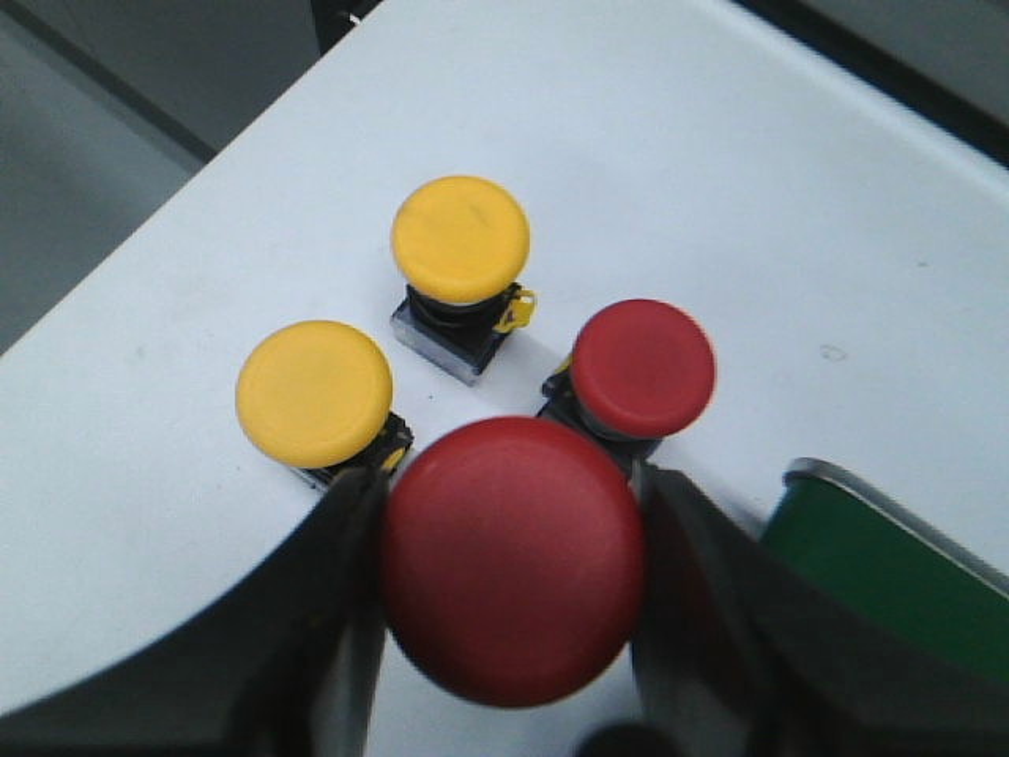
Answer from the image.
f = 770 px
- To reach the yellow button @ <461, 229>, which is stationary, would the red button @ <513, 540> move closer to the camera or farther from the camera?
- Farther.
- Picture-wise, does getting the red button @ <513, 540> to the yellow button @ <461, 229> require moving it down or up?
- Up.
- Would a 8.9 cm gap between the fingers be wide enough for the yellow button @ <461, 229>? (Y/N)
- Y.
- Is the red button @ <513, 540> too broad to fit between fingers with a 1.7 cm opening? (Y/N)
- Y.
